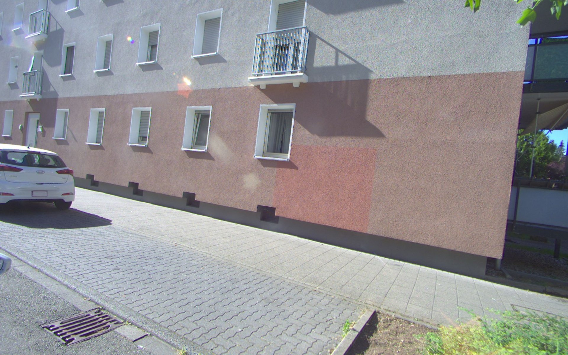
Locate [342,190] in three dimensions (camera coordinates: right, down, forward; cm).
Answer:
(131, 10, 667)

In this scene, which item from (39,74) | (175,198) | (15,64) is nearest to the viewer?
(175,198)

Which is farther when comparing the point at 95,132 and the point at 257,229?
the point at 95,132

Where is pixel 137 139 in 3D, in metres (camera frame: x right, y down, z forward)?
(-5.53, -1.65, 10.91)

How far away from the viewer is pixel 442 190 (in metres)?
5.71

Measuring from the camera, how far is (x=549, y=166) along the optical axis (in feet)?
119

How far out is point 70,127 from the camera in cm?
1273

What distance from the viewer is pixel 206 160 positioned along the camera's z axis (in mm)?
8773

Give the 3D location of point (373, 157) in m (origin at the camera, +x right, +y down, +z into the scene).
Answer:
(1.93, -0.58, 6.38)

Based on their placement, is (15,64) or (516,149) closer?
(516,149)

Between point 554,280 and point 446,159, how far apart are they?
3008 mm

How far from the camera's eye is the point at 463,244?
217 inches

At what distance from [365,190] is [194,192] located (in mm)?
5180

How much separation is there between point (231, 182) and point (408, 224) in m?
4.74

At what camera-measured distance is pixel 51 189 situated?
6.85 m

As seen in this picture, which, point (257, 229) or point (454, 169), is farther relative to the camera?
point (257, 229)

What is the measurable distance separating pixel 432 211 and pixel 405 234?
693 mm

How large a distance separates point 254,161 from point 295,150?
48.6 inches

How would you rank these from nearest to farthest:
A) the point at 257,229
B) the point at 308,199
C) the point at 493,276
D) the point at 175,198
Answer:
the point at 493,276, the point at 308,199, the point at 257,229, the point at 175,198

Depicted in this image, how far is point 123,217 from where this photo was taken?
7.46 m

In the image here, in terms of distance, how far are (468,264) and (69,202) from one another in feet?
29.9

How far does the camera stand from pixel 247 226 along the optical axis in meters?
8.06

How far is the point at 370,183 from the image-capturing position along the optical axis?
6.38 m
